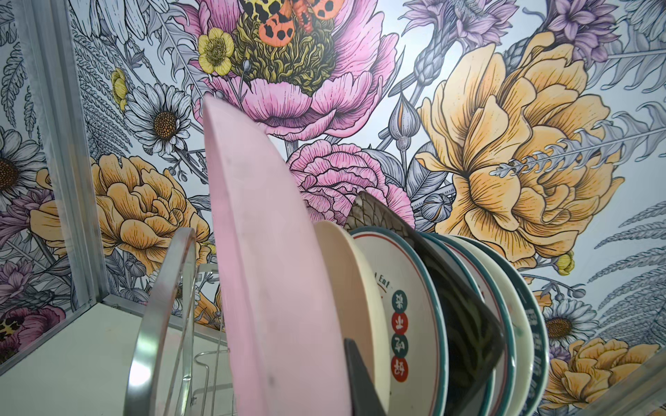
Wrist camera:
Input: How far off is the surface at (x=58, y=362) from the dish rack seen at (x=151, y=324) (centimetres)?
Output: 53.6
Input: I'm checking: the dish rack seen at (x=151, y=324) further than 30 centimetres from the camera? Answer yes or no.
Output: No.
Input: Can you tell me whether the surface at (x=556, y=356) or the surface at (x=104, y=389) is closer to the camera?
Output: surface at (x=104, y=389)
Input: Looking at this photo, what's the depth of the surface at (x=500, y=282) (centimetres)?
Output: 21.4
